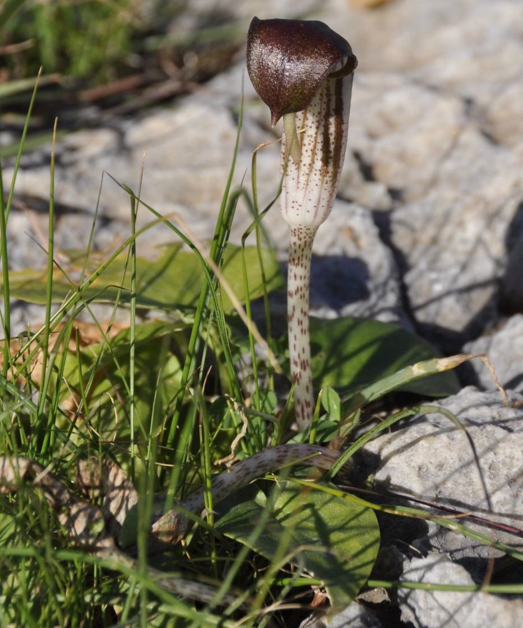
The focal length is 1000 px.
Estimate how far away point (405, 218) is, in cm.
54.9
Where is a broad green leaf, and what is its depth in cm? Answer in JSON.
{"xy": [308, 534], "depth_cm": 33.3}
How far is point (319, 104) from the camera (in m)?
0.331
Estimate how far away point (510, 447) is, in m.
0.358
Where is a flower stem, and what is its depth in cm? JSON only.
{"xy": [300, 322], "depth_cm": 36.9}
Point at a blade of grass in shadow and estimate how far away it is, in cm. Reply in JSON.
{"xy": [203, 293], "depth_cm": 34.6}
